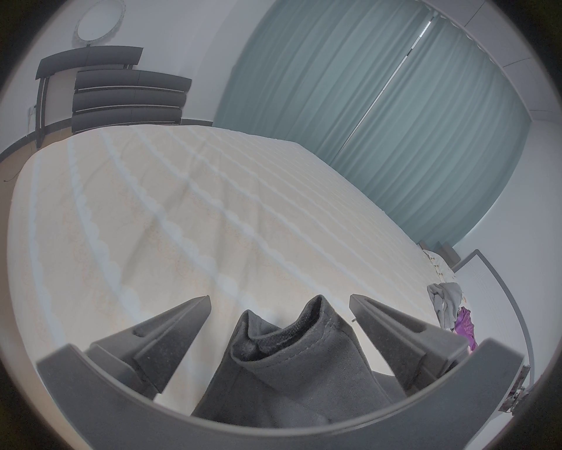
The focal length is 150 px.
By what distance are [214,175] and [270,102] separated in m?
1.68

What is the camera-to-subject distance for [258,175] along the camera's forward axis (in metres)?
0.35

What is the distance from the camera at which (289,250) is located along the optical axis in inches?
8.98

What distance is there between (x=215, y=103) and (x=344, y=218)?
2.22 m

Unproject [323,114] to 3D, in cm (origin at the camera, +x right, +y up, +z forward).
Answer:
(41.1, 106.7, 122.2)

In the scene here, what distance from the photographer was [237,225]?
0.21 m

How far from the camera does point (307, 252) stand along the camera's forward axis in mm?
245

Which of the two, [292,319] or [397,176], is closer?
[292,319]

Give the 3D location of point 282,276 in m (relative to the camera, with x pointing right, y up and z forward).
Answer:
(0.002, -0.064, 0.187)

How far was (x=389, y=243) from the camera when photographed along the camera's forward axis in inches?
21.06

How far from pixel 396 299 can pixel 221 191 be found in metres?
0.44

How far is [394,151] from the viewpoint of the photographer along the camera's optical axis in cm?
107.5

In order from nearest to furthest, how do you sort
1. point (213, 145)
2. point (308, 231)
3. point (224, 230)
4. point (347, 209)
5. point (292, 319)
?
point (292, 319)
point (224, 230)
point (308, 231)
point (213, 145)
point (347, 209)

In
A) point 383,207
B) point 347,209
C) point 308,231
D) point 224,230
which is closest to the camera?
point 224,230

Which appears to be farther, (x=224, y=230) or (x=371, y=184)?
(x=371, y=184)

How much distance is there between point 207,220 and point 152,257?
0.269 ft

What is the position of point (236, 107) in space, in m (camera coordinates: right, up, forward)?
(-0.552, 1.486, 1.562)

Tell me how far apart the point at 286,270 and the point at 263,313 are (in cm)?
6.9

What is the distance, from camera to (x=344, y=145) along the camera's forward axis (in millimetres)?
1261

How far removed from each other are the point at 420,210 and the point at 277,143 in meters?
1.49

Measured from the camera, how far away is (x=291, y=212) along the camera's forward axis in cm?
30.6

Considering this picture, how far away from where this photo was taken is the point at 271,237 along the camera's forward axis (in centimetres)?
22.6

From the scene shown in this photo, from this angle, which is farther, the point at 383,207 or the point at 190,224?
the point at 383,207
